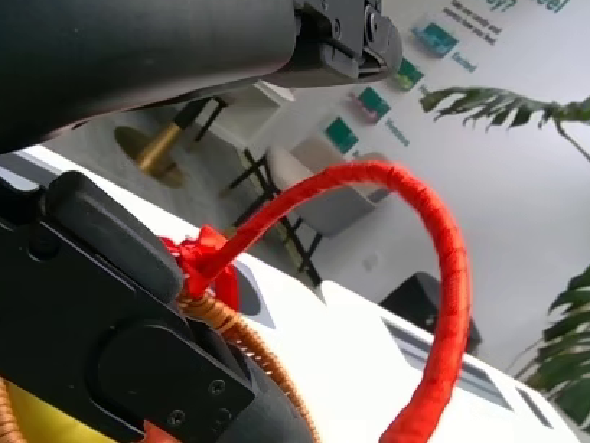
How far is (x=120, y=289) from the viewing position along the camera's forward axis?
0.095 m

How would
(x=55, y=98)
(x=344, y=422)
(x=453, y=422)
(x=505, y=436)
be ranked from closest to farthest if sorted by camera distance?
(x=55, y=98)
(x=344, y=422)
(x=453, y=422)
(x=505, y=436)

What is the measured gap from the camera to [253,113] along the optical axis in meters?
4.132

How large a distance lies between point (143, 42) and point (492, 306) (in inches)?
111.07

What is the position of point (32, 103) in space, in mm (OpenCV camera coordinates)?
(-29, -13, 62)

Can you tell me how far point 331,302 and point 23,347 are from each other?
0.621 m

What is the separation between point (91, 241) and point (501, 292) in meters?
2.805

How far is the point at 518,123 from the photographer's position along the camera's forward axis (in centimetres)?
185.7

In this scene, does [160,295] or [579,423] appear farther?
[579,423]

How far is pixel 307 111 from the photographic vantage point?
3978mm

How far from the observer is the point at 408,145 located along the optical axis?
333.4 centimetres

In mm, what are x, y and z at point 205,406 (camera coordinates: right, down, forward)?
(-17, 35, 110)

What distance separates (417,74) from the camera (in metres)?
3.485

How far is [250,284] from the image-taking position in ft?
1.854

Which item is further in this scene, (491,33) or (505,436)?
(491,33)

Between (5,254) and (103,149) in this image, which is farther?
(103,149)

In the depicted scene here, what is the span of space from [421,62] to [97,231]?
3.637 meters

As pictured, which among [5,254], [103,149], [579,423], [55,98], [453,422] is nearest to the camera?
[55,98]

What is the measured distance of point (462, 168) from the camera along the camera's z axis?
120.00 inches

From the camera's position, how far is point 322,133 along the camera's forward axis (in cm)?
382.1

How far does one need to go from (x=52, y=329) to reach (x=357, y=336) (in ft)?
2.013

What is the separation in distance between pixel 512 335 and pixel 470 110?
45.18 inches

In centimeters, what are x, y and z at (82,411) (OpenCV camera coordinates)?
(-3.6, 3.3, 9.8)
